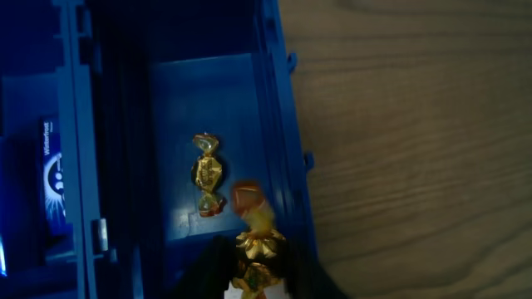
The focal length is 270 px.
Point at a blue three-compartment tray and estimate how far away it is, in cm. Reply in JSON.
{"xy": [152, 71], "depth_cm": 20.7}
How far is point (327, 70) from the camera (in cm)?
22.8
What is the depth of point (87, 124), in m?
0.122
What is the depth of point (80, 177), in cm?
11.8
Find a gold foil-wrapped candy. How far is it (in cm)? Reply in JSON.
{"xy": [208, 166], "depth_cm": 18.9}
